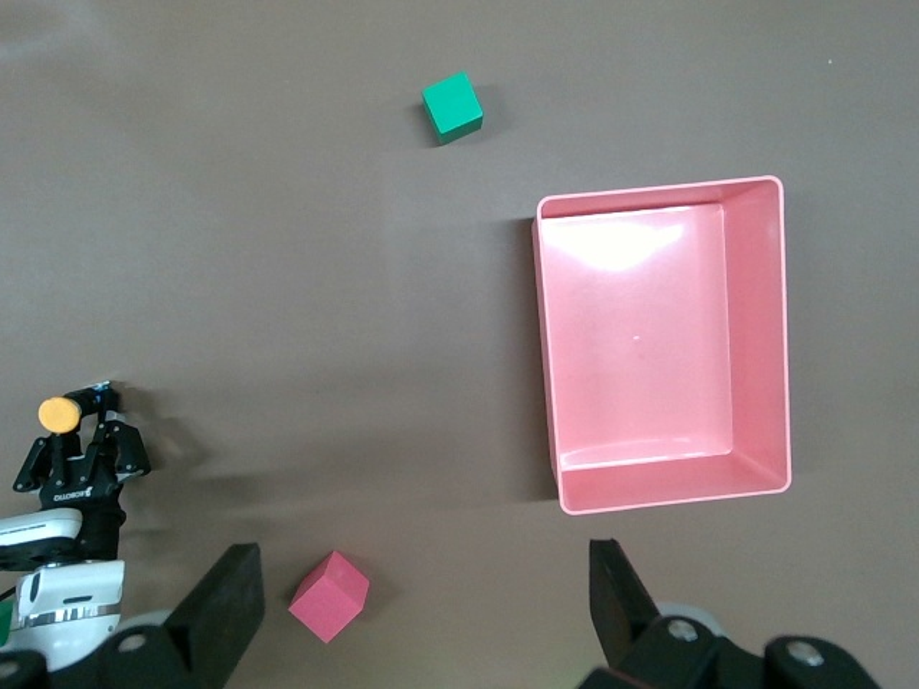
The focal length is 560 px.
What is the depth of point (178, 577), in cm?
67.6
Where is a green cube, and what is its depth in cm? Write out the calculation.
Position in the image: (453, 106)
Endpoints: (440, 80), (464, 135)
Apparent size = sqrt((464 - 440)^2 + (135 - 80)^2) = 60 px
True size: about 5.9 cm
Distance from the camera = focal length * true size / apparent size = 560 * 5.9 / 60 = 55.1 cm
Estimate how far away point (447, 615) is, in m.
0.688
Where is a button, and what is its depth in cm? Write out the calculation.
Position in the image: (59, 414)
Endpoints: (59, 396), (59, 434)
Apparent size = 434 - 396 = 38 px
True size: about 3.8 cm
Distance from the camera = focal length * true size / apparent size = 560 * 3.8 / 38 = 56.0 cm
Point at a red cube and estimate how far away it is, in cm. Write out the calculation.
Position in the image: (330, 597)
Endpoints: (308, 574), (352, 619)
Apparent size = sqrt((352 - 308)^2 + (619 - 574)^2) = 63 px
True size: about 7.1 cm
Distance from the camera = focal length * true size / apparent size = 560 * 7.1 / 63 = 63.1 cm
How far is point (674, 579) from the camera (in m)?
0.688
